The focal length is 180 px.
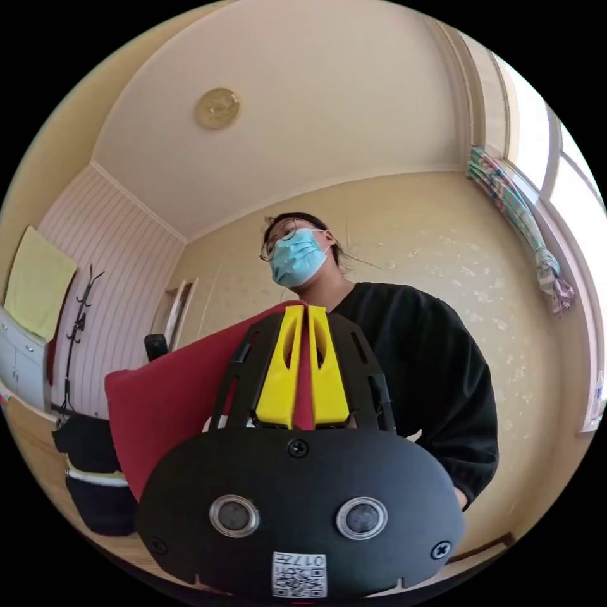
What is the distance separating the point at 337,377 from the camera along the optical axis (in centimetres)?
7.6

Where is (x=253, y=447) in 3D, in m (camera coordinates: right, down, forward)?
(-0.017, 0.044, 0.045)

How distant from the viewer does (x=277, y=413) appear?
0.062 m

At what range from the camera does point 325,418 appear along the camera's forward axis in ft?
0.200

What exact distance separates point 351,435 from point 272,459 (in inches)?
1.03

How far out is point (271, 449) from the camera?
4.5cm

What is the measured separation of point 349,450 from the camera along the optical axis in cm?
4.4

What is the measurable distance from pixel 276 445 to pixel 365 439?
0.029 meters

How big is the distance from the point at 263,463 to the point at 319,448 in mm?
18

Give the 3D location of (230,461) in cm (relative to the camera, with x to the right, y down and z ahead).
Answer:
(-2.4, 4.7, 4.0)

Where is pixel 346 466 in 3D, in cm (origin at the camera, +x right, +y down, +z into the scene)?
(1.2, 4.7, 4.0)

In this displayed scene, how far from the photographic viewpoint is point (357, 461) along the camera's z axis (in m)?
0.041

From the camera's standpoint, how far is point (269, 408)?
64 mm

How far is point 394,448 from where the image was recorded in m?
0.043

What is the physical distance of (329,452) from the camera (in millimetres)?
44
